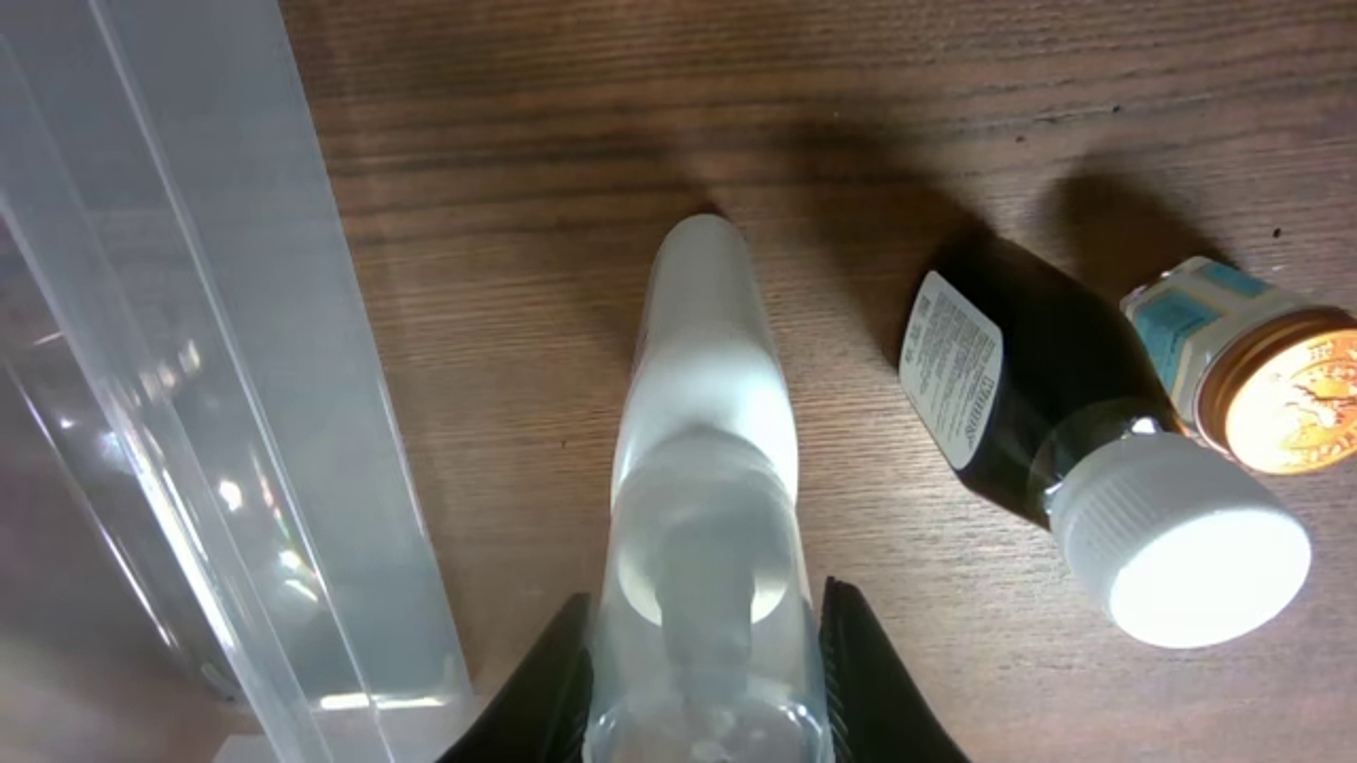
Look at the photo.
Q1. Judging by the image, how wide do you think the container near (1033, 391) is?
A. 125 mm
B. 238 mm
C. 35 mm
D. 66 mm
A1. C

Q2. Do you think the white cap near (1184, 543) or the container near (1033, 391) is closer to the camera?
A. the white cap
B. the container
A2. A

Q3. Please, the length of the container near (1033, 391)?
A. 212 mm
B. 105 mm
A3. B

Q4. Q: distance between the container near (1033, 391) and the white cap near (1184, 543)?
A. 22 mm
B. 75 mm
C. 41 mm
A4. C

